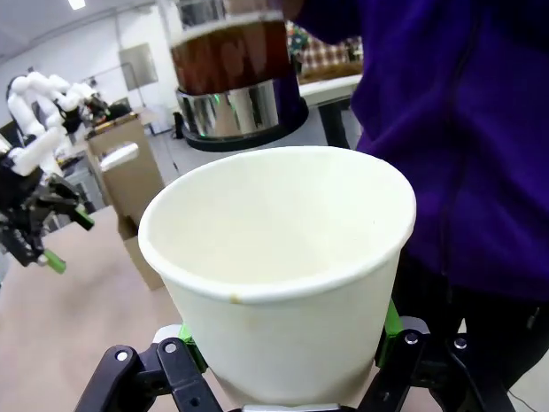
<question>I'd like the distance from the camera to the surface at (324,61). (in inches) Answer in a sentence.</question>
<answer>In this image, the depth of the surface at (324,61) is roughly 87.4 in.</answer>
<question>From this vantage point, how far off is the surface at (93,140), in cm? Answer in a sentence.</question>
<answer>Measured from the camera, the surface at (93,140) is 41.0 cm away.</answer>
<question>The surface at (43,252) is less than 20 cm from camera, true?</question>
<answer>No</answer>
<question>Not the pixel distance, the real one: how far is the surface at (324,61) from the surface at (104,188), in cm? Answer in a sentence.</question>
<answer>Taking depth into account, the surface at (324,61) and the surface at (104,188) are 216.4 cm apart.</answer>
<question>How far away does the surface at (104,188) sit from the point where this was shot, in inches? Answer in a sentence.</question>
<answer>The surface at (104,188) is at a depth of 16.8 in.</answer>
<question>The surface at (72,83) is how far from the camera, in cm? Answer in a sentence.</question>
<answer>In this image, the depth of the surface at (72,83) is roughly 480.9 cm.</answer>
